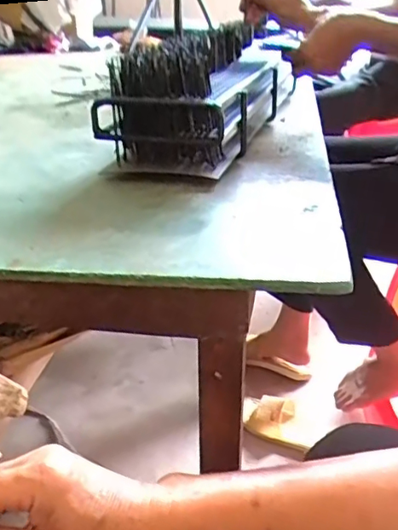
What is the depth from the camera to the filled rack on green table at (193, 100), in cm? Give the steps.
Opposite edges: (94, 100), (285, 100)
Actual size across the line of sight ≈ 26.1 cm
Size in pixels = 285 - 94 = 191 px
Focal length ≈ 540 px
Distance from the camera = focal length · actual size / size in pixels = 540 · 26.1 / 191 = 73.8 cm
